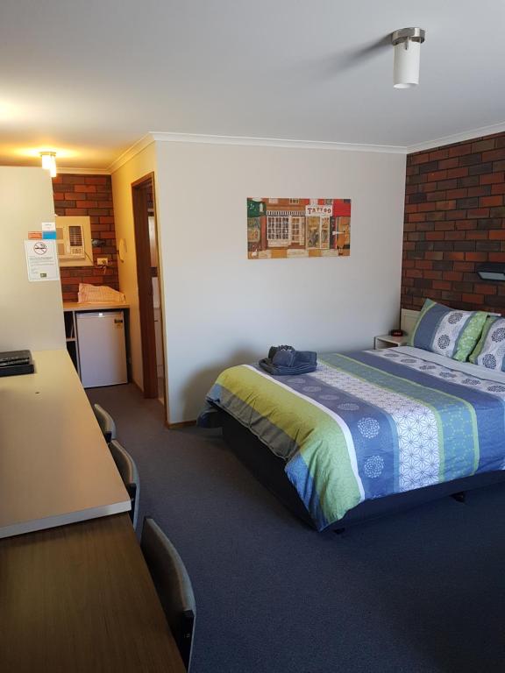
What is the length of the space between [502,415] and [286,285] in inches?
85.2

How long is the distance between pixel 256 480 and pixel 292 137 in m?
2.71

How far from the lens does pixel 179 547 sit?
2.75 m

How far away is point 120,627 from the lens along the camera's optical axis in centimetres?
109

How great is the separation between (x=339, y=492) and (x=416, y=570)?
0.53 metres

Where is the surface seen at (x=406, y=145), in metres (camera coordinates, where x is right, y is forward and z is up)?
(1.39, 4.66, 1.73)

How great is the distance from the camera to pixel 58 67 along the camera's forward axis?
240 centimetres

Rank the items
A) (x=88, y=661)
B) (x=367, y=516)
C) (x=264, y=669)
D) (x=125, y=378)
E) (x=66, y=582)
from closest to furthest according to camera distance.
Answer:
(x=88, y=661), (x=66, y=582), (x=264, y=669), (x=367, y=516), (x=125, y=378)

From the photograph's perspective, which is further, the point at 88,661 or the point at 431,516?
the point at 431,516

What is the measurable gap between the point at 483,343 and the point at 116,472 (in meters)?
3.02

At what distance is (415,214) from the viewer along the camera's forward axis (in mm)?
4848

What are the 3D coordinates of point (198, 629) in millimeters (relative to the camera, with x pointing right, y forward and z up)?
(-227, 2168, -1233)

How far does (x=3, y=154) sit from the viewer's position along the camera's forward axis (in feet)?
15.7

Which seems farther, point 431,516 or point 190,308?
point 190,308

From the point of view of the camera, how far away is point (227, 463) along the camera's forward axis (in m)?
3.76

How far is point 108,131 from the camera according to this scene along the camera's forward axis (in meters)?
3.83

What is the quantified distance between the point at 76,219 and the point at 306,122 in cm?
313

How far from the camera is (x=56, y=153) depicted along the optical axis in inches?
185

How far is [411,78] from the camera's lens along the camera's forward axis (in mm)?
2057

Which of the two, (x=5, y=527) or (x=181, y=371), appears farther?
(x=181, y=371)

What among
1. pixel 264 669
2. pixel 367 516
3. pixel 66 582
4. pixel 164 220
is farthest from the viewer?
pixel 164 220

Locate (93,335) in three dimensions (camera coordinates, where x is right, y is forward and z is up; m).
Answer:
(-1.68, 5.43, 0.01)

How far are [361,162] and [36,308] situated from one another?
3097mm
